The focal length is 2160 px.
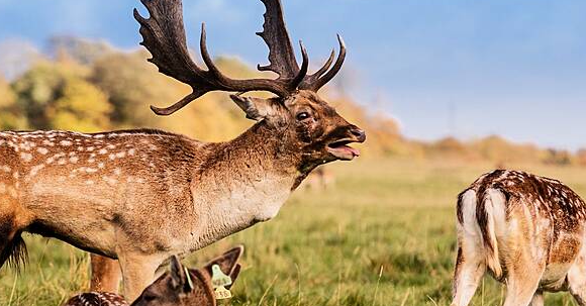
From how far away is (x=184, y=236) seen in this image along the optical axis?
13.6m

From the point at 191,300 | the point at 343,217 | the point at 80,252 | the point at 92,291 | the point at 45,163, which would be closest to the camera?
the point at 191,300

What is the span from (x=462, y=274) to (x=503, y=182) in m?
0.67

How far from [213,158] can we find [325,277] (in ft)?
25.2

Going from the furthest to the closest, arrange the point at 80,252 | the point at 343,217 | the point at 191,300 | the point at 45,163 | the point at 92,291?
the point at 343,217
the point at 80,252
the point at 92,291
the point at 45,163
the point at 191,300

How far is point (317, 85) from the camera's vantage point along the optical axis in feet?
49.1

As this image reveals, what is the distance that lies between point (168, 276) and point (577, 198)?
5.99m

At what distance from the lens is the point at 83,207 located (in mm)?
13373

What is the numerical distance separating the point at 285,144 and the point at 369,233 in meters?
17.6

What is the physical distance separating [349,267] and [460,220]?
802cm

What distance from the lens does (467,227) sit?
1442 cm

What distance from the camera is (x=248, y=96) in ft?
46.1

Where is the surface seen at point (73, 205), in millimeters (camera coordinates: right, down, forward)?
(-1358, 325, 13375)

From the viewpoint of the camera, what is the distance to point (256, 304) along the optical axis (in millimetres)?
16996

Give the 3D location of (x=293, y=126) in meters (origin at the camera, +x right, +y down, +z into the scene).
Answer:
(0.00, -0.17, 14.00)

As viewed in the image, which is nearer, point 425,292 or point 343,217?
point 425,292

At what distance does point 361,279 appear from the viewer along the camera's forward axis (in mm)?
21891

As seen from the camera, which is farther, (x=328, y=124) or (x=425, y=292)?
(x=425, y=292)

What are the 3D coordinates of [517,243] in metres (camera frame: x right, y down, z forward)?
(1.47, 0.59, 14.04)

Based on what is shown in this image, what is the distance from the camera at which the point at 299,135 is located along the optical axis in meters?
14.0

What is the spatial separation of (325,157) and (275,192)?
0.40 meters

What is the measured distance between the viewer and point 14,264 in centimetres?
1453

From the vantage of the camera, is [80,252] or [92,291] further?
[80,252]
